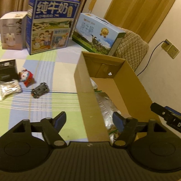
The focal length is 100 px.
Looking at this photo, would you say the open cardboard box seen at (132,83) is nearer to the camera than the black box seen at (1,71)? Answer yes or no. no
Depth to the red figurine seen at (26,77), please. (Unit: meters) 0.311
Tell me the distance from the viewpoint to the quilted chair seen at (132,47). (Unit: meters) 0.753
